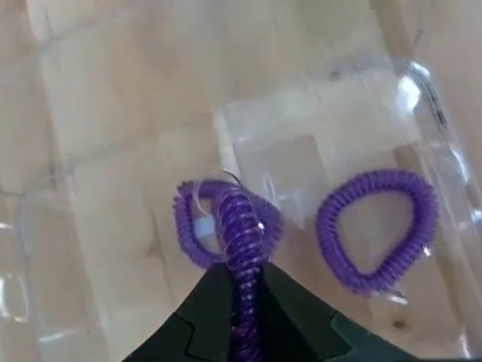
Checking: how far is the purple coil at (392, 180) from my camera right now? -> around 175 millimeters
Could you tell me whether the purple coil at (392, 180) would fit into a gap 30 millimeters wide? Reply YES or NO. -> NO
